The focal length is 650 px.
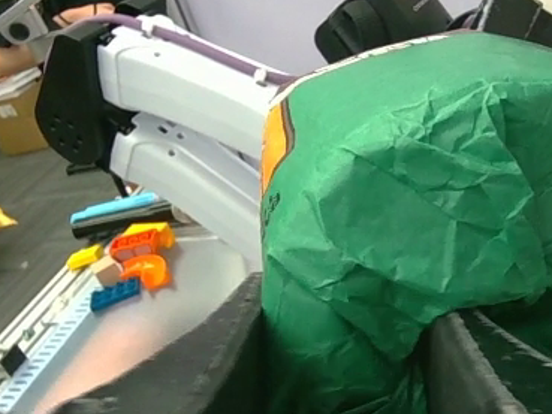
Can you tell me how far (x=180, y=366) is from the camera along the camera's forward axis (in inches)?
3.61

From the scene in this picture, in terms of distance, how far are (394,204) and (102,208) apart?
965mm

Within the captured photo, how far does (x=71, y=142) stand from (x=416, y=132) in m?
0.469

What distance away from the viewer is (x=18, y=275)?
2663mm

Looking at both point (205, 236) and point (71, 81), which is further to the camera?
point (205, 236)

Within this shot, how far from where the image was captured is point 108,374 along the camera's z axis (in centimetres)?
74.9

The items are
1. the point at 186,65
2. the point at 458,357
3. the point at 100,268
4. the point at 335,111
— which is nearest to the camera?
the point at 458,357

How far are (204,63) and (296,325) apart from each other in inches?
14.71

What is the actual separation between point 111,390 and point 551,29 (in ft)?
0.806

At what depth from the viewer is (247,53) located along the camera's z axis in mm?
794

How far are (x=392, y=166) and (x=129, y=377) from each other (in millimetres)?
51

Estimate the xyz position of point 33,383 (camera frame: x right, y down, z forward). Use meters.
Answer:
(-0.273, 0.201, 0.771)

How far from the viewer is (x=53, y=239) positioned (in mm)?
2845

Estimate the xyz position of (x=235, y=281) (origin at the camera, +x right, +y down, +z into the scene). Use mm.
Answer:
(-47, 93, 812)

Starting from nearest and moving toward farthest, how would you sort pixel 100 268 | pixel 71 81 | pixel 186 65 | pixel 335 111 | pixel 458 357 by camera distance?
pixel 458 357 → pixel 335 111 → pixel 186 65 → pixel 71 81 → pixel 100 268

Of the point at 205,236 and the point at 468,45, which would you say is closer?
the point at 468,45

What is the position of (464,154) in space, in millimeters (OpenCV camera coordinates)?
(31, -9, 104)

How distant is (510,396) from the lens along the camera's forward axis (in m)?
0.074

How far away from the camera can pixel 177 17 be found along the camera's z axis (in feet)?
2.521

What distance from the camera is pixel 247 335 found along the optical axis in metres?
0.105

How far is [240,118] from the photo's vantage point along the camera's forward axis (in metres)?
0.444

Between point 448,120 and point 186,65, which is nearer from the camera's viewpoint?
point 448,120

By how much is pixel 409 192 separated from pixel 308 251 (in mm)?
20
